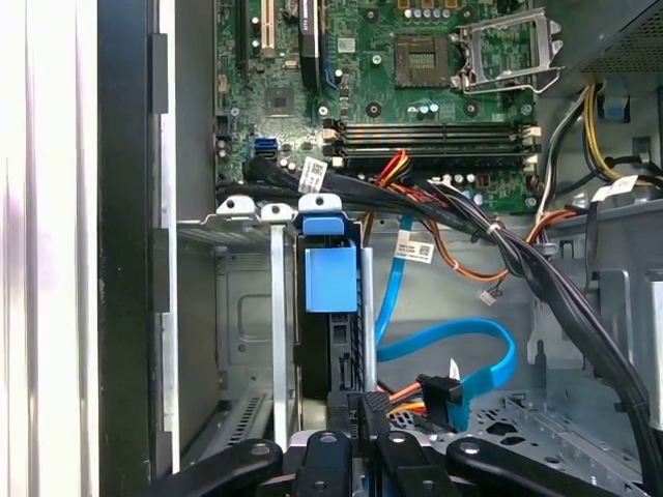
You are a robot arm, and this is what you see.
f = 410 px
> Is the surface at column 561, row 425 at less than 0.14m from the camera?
No
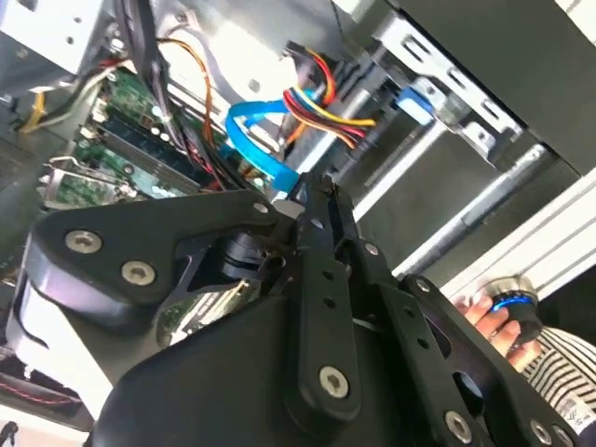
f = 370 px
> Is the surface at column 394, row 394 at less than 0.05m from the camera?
No
